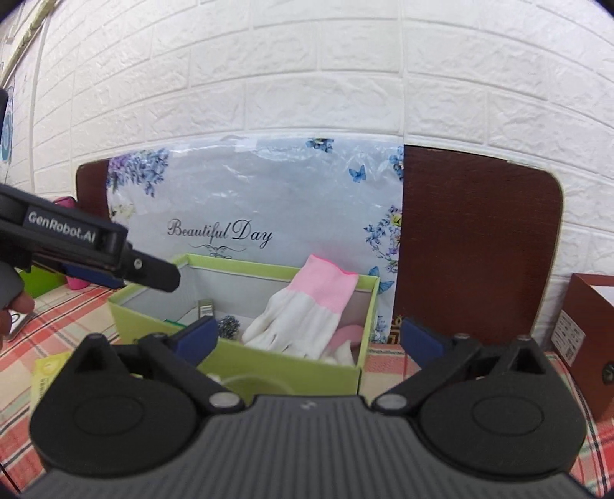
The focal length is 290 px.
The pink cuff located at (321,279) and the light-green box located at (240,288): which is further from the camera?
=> The light-green box.
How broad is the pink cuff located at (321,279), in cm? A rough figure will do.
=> Approx. 7 cm.
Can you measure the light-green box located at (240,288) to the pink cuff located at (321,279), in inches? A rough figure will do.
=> Approx. 5 in.
